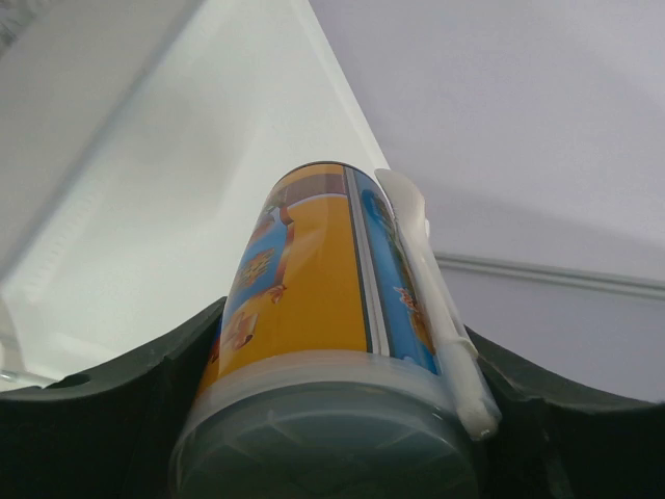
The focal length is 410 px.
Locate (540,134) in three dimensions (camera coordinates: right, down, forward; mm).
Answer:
(276, -162, 537)

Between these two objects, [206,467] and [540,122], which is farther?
[540,122]

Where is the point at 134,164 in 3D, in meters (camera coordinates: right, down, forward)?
(-0.104, -0.047, 0.207)

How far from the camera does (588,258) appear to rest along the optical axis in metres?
0.79

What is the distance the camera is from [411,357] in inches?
3.27

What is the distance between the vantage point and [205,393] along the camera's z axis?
3.26 inches

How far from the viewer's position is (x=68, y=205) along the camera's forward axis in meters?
0.18

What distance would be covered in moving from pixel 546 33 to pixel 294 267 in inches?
17.56

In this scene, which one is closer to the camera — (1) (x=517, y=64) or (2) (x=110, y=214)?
(2) (x=110, y=214)

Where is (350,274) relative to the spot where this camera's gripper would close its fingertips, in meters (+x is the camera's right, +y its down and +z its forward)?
(0.008, -0.014, -0.049)

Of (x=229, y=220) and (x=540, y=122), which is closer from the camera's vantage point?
(x=229, y=220)

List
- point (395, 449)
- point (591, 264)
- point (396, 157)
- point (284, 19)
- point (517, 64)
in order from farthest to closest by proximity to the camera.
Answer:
point (591, 264) > point (396, 157) > point (517, 64) > point (284, 19) > point (395, 449)

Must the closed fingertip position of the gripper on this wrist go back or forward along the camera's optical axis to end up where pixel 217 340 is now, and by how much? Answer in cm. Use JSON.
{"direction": "back", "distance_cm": 4.9}

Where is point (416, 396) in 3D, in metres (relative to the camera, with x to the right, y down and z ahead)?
(0.015, 0.026, 0.074)

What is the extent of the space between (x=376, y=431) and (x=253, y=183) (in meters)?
0.24

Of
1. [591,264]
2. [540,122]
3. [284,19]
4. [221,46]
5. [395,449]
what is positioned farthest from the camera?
[591,264]

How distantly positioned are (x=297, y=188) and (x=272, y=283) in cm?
5.5

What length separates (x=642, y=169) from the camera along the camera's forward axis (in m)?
0.53

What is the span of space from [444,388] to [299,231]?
0.06 meters

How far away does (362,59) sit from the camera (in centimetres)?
52.4

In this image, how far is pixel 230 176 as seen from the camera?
26.3 centimetres

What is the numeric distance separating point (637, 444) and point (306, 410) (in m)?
0.05

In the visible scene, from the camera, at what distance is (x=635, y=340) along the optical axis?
784 mm

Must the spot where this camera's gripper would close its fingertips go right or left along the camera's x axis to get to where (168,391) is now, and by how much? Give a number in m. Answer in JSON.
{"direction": "left", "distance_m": 0.030}

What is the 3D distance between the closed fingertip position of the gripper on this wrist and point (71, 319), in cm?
13.0

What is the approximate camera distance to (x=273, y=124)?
29.2 centimetres
